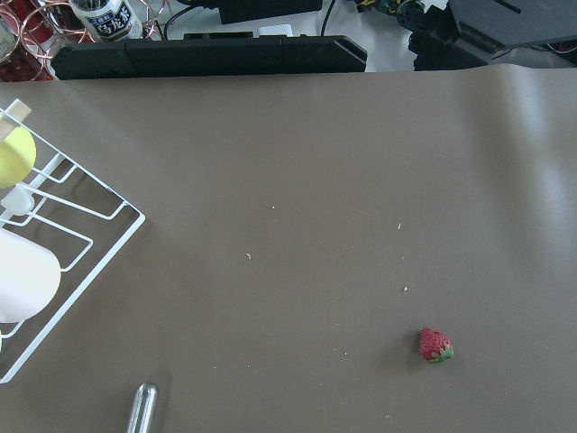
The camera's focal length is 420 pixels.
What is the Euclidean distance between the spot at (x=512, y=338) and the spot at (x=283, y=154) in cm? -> 32.7
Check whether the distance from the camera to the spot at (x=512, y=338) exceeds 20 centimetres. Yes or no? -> Yes
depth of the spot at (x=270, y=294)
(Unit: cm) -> 46.4
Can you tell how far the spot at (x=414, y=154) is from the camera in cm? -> 50.7
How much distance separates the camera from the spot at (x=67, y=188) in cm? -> 49.6
